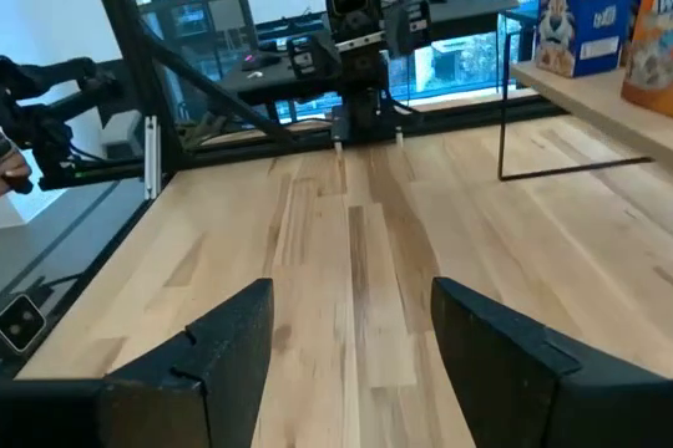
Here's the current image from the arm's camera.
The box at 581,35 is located 15.0 in from the end effector's fingertips.
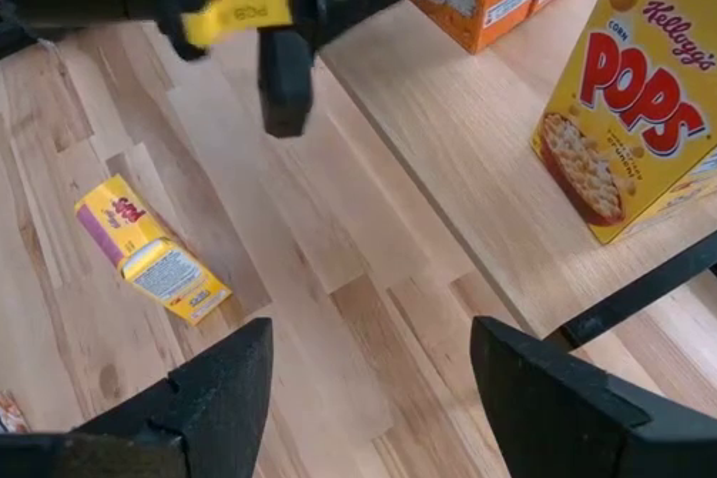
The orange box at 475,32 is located 9.3 in from the end effector's fingertips.
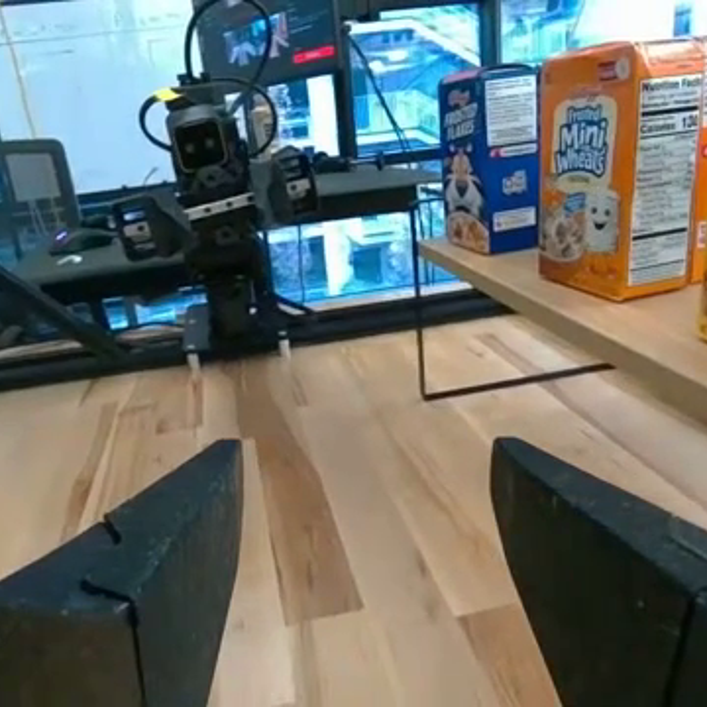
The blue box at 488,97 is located 14.9 in from the end effector's fingertips.
